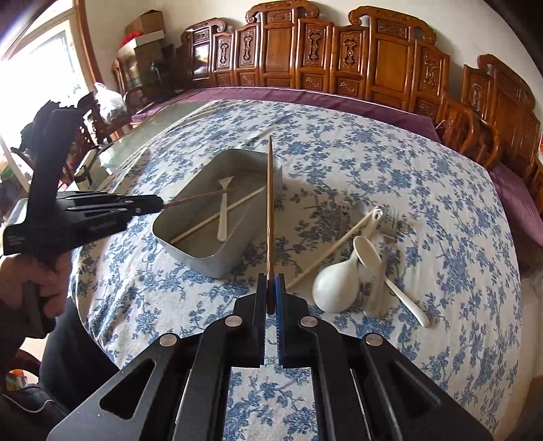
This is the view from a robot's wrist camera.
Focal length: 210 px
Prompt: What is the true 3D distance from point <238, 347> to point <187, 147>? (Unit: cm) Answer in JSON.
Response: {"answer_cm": 53.2}

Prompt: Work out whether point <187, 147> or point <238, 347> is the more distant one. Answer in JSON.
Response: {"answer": "point <187, 147>"}

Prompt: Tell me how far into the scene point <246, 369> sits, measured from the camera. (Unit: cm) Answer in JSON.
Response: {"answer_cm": 19.0}

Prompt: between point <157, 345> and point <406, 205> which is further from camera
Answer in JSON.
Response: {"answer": "point <406, 205>"}

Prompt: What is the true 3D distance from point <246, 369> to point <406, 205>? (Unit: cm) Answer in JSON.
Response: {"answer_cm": 35.0}

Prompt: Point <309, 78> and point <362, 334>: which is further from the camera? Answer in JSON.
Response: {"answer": "point <309, 78>"}

